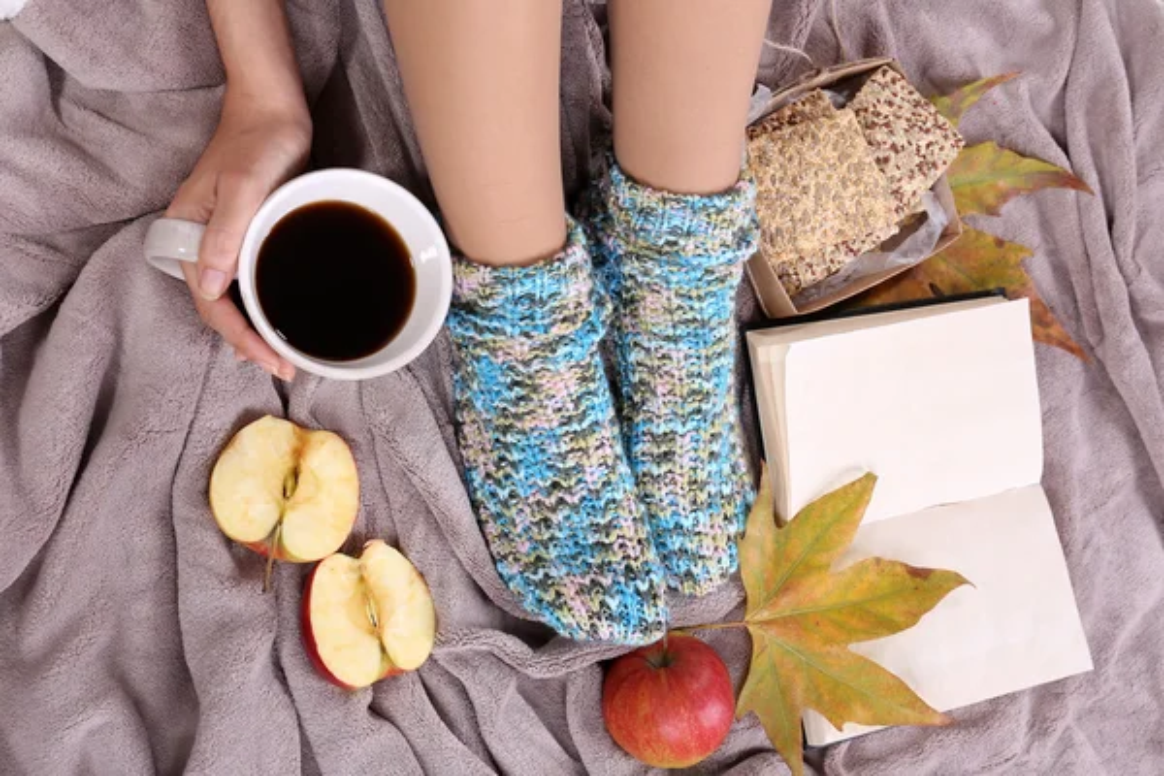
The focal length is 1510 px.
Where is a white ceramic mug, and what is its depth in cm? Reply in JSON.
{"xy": [332, 189], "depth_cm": 78.2}
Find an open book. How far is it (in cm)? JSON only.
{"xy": [930, 484], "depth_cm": 94.9}
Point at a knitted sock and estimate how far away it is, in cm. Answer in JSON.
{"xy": [679, 363], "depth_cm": 87.0}
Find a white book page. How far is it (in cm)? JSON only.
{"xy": [978, 615], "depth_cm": 94.6}
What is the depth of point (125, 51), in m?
0.853
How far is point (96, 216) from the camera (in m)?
0.874
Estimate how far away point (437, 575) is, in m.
0.894
